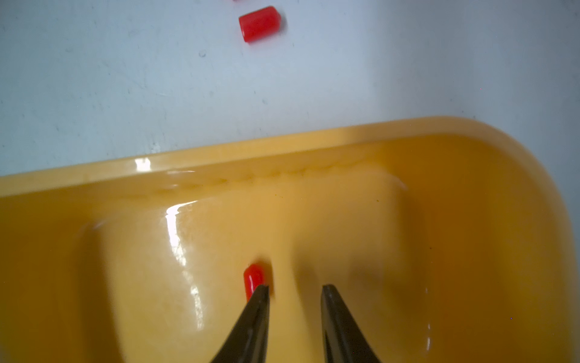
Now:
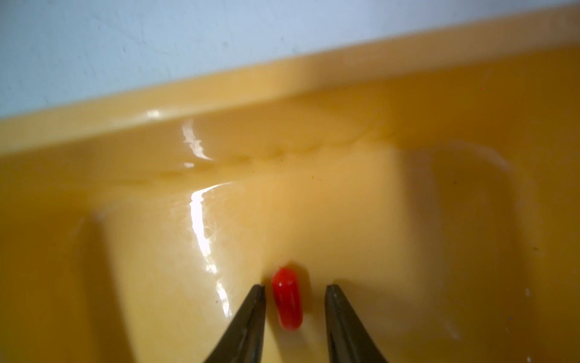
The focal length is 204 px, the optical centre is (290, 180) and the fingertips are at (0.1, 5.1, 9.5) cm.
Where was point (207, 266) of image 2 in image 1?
[190, 265]
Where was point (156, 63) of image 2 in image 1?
[155, 104]
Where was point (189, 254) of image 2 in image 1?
[174, 255]
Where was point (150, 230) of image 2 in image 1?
[142, 235]
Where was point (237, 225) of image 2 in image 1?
[215, 231]
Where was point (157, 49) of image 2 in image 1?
[156, 93]
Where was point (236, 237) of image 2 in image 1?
[213, 241]
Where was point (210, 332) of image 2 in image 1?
[189, 320]
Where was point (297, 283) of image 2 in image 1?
[262, 277]
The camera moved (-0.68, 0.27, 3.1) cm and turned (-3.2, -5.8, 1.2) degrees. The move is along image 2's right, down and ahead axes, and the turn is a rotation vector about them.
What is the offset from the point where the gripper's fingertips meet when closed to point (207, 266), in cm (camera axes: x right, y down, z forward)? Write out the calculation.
In image 1: (190, 265)
Lens distortion: small
Corrected for the turn = (190, 265) rotated by (3.2, 5.8, -1.2) degrees = (218, 250)
Disparity in y = 250 − 266 = -16 px
Pixels from centre = 250 − 180 = 70 px
Depth = (focal length × move down − pixels from centre × move ahead) ÷ disparity = (204 × 0.27 − 70 × 3.1) ÷ (-16) = (55.08 − 217) ÷ (-16) = -161.92 ÷ (-16) = 10.1 cm
Right of the camera ≈ -4.1 cm
Down from the camera ≈ 4.0 cm
Offset = (right, down, depth) − fingertips = (-4.1, 4.0, 10.1) − (0.1, 5.1, 9.5) = (-4.2, -1.1, 0.6) cm
Would the fingertips close on that exact spot? maybe
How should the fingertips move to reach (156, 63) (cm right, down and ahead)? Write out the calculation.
In image 1: (155, 104)
Lens distortion: small
Corrected for the turn = (155, 104) rotated by (3.2, 5.8, -1.2) degrees = (179, 98)
Disparity in y = 98 − 63 = 35 px
Pixels from centre = 98 − 180 = -82 px
Depth = (focal length × move down − pixels from centre × move ahead) ÷ disparity = (204 × 0.27 − (-82) × 3.1) ÷ 35 = (55.08 − (-254.2)) ÷ 35 = 309.28 ÷ 35 = 8.8 cm
Right of the camera ≈ -5.9 cm
Down from the camera ≈ -4.7 cm
Offset = (right, down, depth) − fingertips = (-5.9, -4.7, 8.8) − (0.1, 5.1, 9.5) = (-6.0, -9.8, -0.7) cm
Would the fingertips close on that exact spot? no
